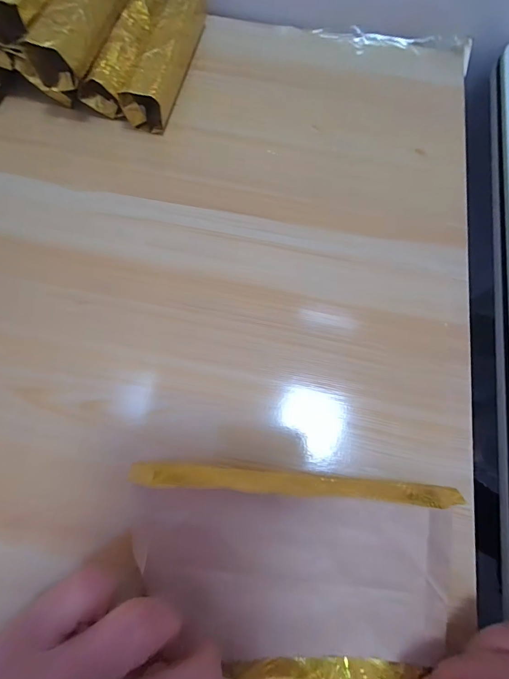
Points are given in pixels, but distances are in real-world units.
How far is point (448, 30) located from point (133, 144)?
29.0cm

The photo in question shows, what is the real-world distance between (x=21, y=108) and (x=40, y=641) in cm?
32.8

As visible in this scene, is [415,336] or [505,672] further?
[415,336]

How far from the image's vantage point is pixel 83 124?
9.52 inches

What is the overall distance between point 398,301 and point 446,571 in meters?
0.14

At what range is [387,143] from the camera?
25.6 centimetres

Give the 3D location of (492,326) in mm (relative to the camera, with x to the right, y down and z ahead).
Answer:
(154, -9, 213)

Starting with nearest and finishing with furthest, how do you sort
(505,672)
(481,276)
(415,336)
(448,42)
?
(505,672), (415,336), (481,276), (448,42)

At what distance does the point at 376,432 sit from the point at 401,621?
8.6cm

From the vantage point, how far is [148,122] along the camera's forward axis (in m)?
0.24

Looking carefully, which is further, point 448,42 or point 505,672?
point 448,42

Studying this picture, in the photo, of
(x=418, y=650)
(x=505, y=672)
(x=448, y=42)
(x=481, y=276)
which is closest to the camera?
(x=505, y=672)

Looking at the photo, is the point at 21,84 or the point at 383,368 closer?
the point at 383,368

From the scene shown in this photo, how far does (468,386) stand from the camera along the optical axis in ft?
0.63

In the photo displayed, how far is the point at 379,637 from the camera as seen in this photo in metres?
0.15

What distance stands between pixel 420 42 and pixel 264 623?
42.9 centimetres

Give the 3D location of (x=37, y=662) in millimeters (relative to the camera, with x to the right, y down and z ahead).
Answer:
(-73, 108, 107)

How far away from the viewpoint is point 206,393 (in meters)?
0.20

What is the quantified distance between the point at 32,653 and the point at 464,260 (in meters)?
0.29

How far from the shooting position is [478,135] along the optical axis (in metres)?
0.27

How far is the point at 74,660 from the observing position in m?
0.11

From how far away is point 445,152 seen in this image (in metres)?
0.24

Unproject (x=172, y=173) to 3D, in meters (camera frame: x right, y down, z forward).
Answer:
(-0.067, -0.133, 0.250)
